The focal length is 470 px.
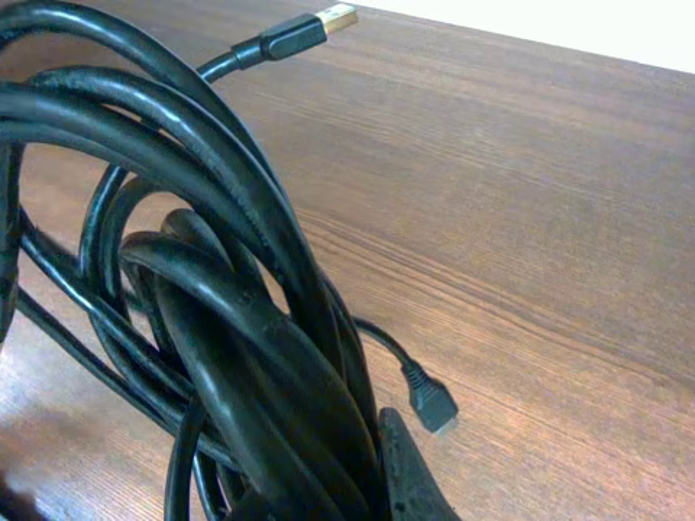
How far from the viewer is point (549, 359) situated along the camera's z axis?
40.3cm

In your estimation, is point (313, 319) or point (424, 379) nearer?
point (313, 319)

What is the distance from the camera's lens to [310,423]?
0.069m

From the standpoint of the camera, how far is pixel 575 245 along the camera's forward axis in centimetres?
45.9

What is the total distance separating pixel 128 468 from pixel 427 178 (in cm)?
40.1

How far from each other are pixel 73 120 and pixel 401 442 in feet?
0.248

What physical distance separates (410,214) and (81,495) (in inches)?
15.31

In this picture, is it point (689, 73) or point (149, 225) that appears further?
point (689, 73)

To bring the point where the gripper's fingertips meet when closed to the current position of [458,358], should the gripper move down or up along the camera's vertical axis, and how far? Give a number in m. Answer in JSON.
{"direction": "down", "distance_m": 0.051}

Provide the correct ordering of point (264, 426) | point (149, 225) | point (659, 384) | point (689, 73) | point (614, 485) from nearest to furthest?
point (264, 426) < point (614, 485) < point (659, 384) < point (149, 225) < point (689, 73)

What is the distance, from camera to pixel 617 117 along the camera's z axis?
0.545m

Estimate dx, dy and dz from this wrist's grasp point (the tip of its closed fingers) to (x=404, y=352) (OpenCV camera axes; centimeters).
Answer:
(4.9, 4.7, 32.2)

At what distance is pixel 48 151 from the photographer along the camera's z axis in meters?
0.611

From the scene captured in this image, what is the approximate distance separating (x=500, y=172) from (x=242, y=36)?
446mm

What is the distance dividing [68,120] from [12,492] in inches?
17.48

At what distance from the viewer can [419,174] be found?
527 mm

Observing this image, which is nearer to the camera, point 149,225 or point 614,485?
point 614,485

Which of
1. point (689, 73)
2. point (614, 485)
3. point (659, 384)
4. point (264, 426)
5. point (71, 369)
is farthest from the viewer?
point (689, 73)

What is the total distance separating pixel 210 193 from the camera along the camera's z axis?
8.1cm

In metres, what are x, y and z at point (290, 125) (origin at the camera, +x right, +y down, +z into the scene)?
(-0.072, -0.170, 0.591)

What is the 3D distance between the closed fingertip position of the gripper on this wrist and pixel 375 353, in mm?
332

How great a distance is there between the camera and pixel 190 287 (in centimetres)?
7.6

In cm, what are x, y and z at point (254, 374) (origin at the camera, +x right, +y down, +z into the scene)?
(-1.4, 1.7, 7.0)

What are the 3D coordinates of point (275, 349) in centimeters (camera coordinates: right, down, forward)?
(-1.1, 1.3, 6.9)

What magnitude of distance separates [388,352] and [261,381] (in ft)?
1.183

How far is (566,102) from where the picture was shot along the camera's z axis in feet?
1.857

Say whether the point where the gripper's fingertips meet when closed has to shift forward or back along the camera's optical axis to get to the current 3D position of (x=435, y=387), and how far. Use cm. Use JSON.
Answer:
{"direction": "forward", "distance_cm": 29.3}
